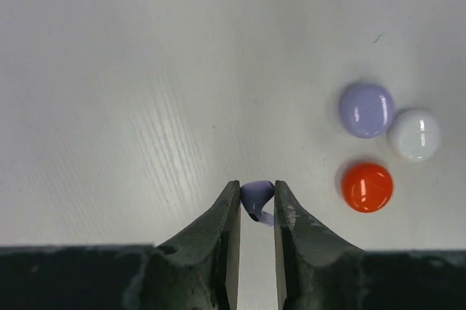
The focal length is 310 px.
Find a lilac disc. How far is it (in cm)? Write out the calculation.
Position in the image: (366, 110)
Endpoints: (338, 110), (394, 110)
Apparent span = 394 - 338 = 56 px
Real span ≈ 5.0 cm
Depth = focal length · real span / apparent span = 310 · 5.0 / 56 = 27.7 cm
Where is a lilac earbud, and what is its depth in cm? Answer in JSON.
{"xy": [255, 191], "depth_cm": 14.0}
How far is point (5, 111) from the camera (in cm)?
25.6
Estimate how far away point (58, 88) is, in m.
0.257
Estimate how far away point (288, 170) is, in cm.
29.7
